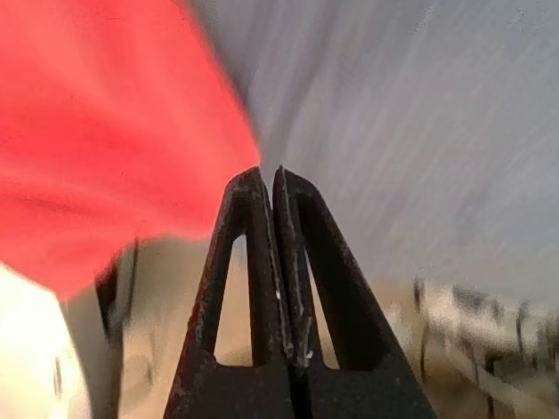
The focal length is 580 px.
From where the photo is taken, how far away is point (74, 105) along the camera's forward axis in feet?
0.398

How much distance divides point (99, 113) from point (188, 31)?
0.026m

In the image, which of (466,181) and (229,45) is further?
(466,181)

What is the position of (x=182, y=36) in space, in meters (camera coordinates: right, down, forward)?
(-0.020, -0.036, 0.116)

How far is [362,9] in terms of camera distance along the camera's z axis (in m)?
0.120

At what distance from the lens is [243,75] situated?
0.123 meters

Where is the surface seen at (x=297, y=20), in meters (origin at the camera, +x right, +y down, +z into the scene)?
(0.003, -0.040, 0.120)

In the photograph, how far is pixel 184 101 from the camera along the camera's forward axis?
12.2 cm

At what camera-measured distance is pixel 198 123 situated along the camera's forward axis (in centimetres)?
12.5

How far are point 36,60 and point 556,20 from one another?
114mm

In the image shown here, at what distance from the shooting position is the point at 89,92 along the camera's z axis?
0.119 meters

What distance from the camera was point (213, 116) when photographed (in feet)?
0.408

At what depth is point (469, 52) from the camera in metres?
0.130

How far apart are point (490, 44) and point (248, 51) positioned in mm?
53

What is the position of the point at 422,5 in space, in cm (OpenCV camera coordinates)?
(3.0, -4.3, 12.2)

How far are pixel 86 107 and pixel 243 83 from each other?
3.5 centimetres

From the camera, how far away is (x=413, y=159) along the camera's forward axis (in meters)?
0.145

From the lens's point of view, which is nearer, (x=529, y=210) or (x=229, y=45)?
(x=229, y=45)

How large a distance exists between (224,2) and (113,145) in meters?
0.041

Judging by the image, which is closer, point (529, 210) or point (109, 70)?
point (109, 70)
